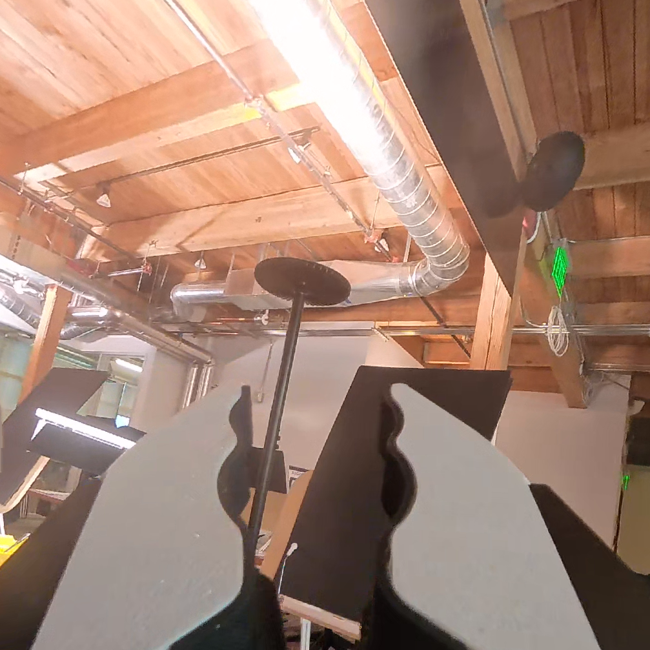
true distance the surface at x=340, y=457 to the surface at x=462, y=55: 2.0 m
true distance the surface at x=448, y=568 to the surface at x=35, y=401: 1.7 m
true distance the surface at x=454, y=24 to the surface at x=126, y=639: 2.5 m
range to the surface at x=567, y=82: 3.1 m
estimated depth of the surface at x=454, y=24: 2.2 m
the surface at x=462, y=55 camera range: 2.3 m
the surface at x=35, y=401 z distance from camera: 1.5 m
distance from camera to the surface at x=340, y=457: 0.9 m
